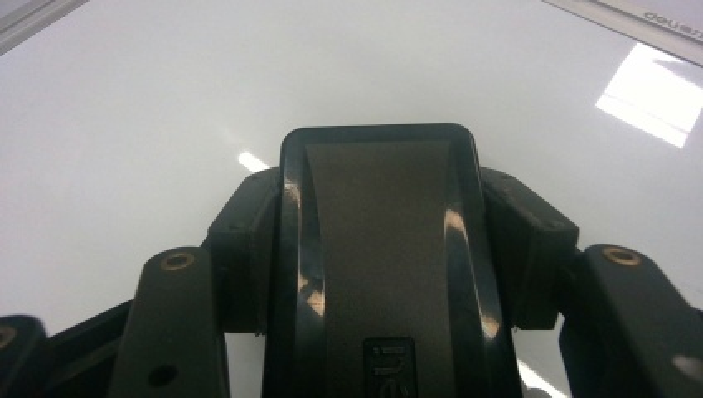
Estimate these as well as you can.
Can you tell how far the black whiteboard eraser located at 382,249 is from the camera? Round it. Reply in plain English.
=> Approximately 8 centimeters.
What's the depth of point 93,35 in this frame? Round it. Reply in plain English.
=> The camera is 16 centimeters from point 93,35.
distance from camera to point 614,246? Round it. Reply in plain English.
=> Maybe 7 centimeters.
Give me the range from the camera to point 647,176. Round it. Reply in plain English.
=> 12 centimeters from the camera.
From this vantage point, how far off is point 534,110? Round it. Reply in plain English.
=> It's roughly 13 centimeters from the lens.
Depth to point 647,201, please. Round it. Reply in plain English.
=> About 12 centimeters.
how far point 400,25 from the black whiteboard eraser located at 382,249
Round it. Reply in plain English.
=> roughly 12 centimeters
